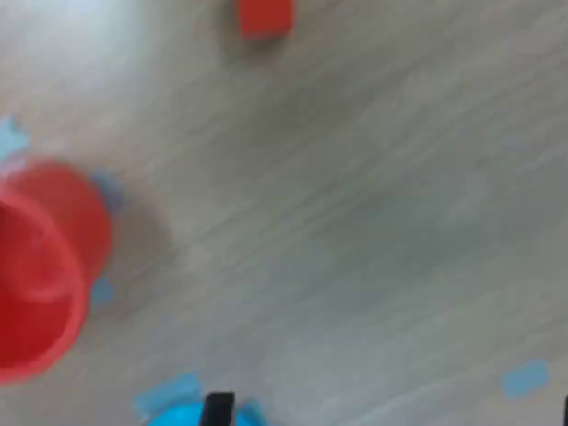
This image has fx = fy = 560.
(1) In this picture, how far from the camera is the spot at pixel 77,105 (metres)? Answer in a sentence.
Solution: That's 0.293 m.
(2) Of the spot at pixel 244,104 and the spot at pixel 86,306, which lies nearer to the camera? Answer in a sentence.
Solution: The spot at pixel 86,306 is closest.
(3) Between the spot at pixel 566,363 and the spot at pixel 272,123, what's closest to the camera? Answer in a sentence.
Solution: The nearer one is the spot at pixel 272,123.
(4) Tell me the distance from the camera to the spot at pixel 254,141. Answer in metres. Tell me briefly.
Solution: 0.302 m.
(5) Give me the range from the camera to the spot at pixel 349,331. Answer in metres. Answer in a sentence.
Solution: The camera is 0.342 m from the spot at pixel 349,331.
